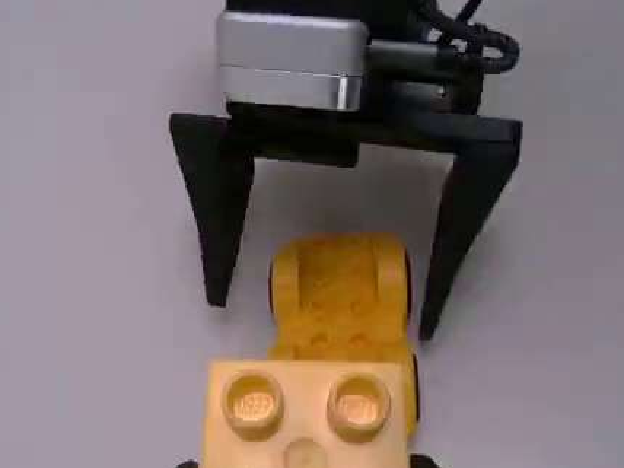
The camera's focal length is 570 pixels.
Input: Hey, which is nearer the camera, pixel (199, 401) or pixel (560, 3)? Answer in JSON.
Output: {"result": "pixel (199, 401)"}
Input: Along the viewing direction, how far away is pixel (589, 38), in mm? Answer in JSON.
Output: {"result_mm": 355}
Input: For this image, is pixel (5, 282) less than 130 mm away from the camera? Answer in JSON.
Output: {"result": false}
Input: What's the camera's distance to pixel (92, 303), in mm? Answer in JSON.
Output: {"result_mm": 275}
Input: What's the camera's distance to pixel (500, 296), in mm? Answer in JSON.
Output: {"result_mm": 254}
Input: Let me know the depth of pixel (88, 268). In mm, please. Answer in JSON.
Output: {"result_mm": 288}
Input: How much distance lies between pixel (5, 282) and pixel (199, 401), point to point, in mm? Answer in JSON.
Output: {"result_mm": 130}
